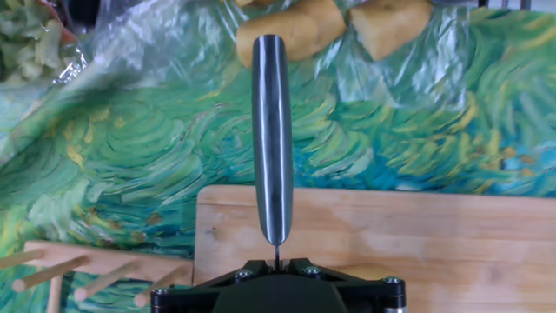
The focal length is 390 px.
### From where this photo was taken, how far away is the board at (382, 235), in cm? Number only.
35.7

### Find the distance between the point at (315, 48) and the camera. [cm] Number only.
38.3

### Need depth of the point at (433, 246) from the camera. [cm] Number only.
35.7

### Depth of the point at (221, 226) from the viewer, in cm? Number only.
35.7

